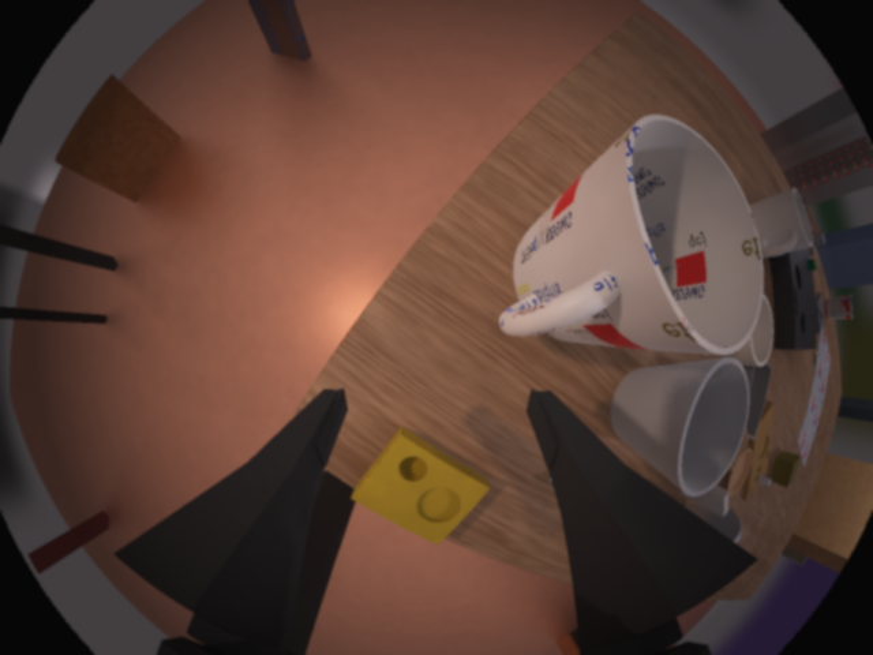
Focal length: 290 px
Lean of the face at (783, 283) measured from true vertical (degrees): 0
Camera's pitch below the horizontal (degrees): 86
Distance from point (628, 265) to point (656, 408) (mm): 107
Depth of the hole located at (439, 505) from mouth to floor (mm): 4
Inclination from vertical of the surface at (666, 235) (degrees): 1
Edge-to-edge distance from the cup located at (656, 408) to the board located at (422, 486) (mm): 96
